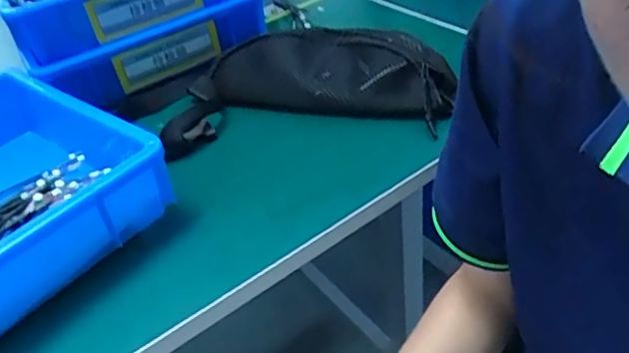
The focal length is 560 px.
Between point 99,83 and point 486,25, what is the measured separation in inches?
21.41

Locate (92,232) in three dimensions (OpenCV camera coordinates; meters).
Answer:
(-0.172, 0.044, 0.433)

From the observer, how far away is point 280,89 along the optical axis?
1.888 feet

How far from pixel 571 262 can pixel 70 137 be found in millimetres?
511

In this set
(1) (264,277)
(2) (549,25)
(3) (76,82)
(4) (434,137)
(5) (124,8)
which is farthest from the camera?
(3) (76,82)

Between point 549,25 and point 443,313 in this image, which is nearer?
point 549,25

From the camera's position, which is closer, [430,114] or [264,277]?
[264,277]

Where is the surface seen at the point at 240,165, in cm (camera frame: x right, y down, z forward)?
(-7.1, -1.1, 53.6)

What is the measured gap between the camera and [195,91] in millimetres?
624

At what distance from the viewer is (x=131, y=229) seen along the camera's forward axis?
0.47m

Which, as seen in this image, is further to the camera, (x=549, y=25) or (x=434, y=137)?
(x=434, y=137)

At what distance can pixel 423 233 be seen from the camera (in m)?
0.81

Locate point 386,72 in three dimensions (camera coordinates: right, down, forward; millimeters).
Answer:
(72, -104, 557)

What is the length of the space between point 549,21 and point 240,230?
11.38 inches

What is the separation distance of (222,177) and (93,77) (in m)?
0.27

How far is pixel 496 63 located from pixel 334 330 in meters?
0.94

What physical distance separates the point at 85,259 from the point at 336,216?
201 mm

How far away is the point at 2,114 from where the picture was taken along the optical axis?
24.51 inches

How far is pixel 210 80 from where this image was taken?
2.015 feet

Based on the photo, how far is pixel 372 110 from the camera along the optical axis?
21.76 inches

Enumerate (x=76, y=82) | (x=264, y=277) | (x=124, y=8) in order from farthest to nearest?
(x=76, y=82) > (x=124, y=8) > (x=264, y=277)

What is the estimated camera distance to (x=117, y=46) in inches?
24.57

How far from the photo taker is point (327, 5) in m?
0.80
